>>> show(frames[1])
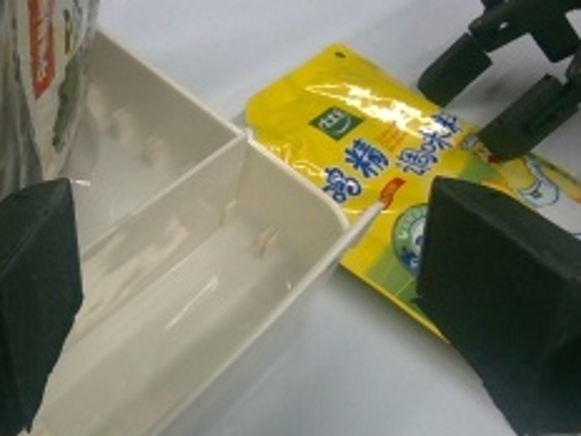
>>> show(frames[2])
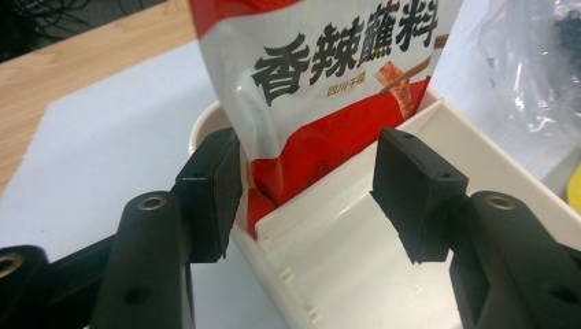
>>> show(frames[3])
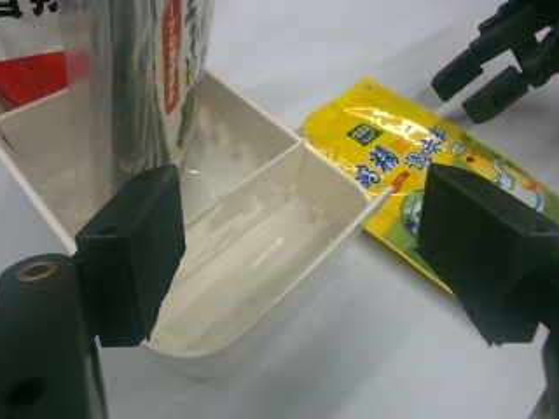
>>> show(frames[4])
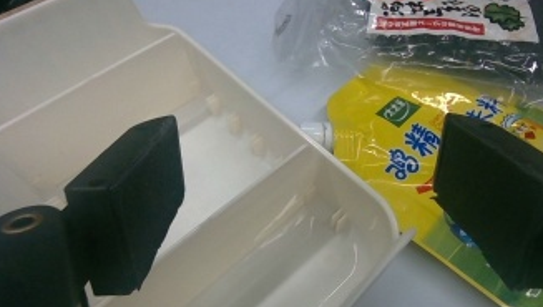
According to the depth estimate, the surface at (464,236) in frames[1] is 10 centimeters from the camera.
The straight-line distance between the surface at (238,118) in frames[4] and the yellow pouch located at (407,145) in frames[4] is 11 centimeters.
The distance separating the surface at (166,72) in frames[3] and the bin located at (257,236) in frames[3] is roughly 13 centimeters.
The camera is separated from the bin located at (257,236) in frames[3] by 25 centimeters.
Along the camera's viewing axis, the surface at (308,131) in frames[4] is 23 centimeters out.
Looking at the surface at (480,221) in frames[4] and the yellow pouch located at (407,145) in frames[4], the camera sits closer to the surface at (480,221) in frames[4].
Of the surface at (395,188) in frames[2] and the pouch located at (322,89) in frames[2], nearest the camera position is the surface at (395,188) in frames[2].
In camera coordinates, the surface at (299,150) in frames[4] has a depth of 18 centimeters.
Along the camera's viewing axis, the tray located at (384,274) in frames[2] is 18 centimeters out.
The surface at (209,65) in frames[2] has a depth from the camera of 8 centimeters.
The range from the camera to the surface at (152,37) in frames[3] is 13 centimeters.
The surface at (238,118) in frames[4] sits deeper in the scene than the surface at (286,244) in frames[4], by 4 centimeters.
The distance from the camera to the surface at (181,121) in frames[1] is 24 centimeters.
